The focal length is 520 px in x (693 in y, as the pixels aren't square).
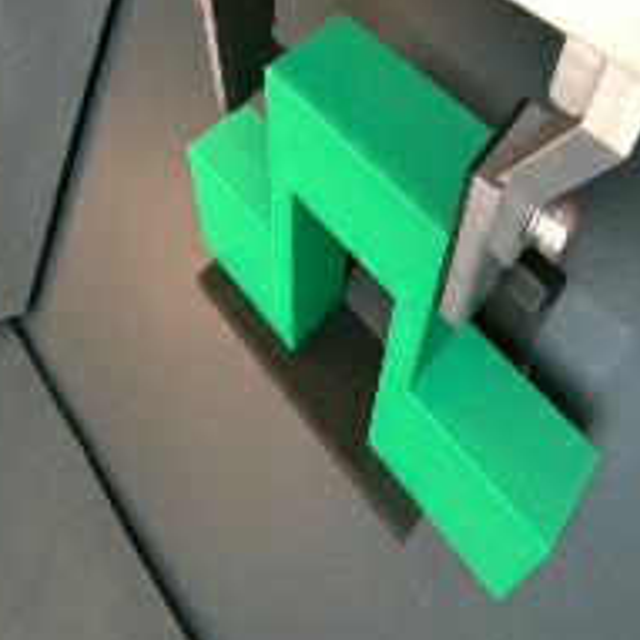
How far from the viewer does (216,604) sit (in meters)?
0.293

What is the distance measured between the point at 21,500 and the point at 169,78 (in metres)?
0.216

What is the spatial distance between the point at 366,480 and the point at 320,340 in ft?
0.159

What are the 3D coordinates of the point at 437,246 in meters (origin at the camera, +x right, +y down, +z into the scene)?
(0.027, -0.013, 0.118)

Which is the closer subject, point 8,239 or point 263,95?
point 263,95

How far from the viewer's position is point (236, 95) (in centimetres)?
15.8

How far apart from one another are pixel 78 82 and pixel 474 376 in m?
0.271

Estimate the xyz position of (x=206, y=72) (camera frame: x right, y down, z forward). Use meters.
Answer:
(-0.060, -0.098, 0.269)

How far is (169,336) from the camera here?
29.8cm

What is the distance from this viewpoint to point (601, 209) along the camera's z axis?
0.180 metres

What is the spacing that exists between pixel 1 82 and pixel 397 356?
0.285 metres

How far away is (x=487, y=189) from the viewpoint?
0.098 metres

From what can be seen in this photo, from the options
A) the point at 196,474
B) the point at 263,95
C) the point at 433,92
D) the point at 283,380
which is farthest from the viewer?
the point at 196,474

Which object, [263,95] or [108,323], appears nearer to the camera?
[263,95]

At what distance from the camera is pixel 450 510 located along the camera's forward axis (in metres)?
0.173

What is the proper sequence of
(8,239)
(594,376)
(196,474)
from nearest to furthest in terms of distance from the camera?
1. (594,376)
2. (196,474)
3. (8,239)

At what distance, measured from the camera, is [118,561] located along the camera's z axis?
12.29 inches

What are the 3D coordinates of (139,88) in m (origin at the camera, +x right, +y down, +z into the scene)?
(-0.105, -0.101, 0.297)

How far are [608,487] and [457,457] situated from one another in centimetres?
7.1

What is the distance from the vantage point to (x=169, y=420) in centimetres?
30.3

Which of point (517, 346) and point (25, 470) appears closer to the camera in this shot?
point (517, 346)

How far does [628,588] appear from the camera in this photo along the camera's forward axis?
185 millimetres
